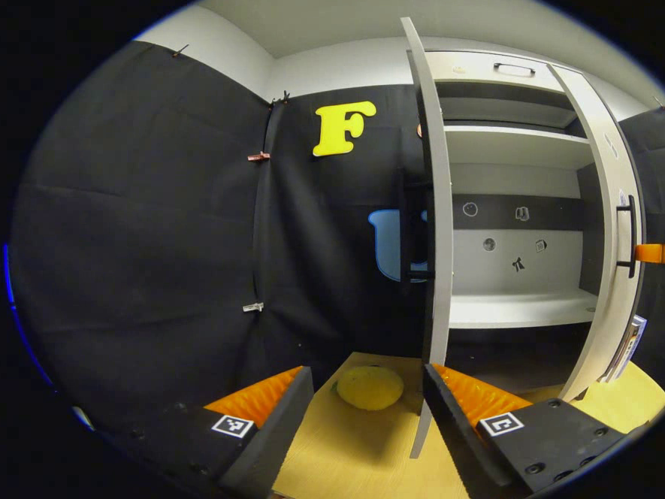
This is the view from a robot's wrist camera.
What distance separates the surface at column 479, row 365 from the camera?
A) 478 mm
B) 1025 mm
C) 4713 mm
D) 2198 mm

A) 478 mm

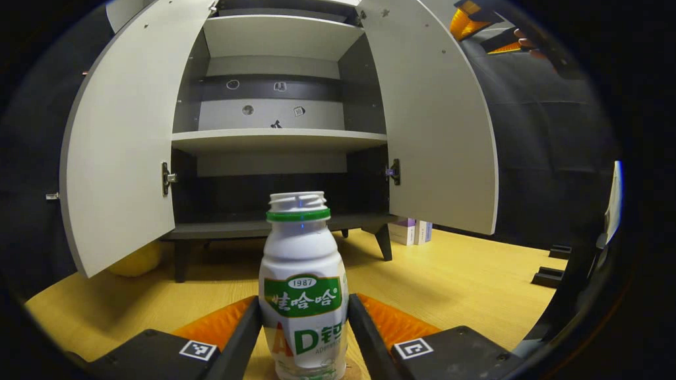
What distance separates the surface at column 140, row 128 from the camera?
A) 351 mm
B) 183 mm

B) 183 mm

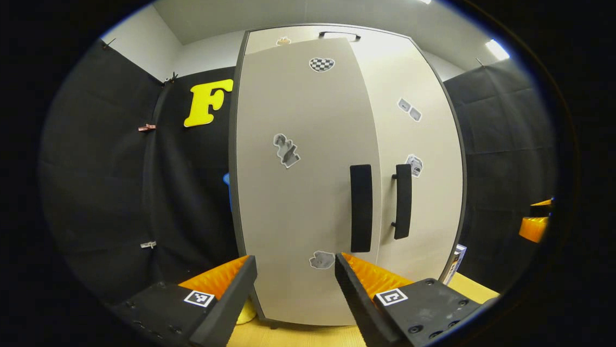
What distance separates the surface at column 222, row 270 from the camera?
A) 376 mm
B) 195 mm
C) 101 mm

C) 101 mm

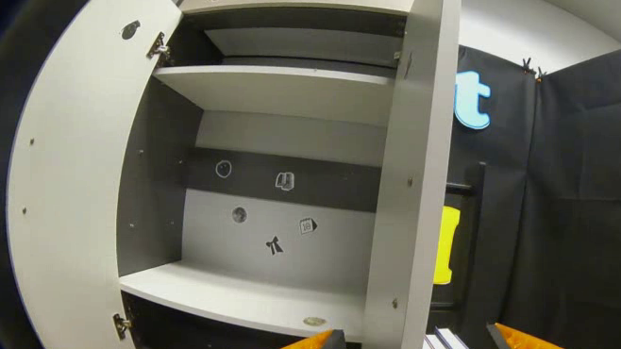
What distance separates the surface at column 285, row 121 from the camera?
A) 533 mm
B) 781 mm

B) 781 mm

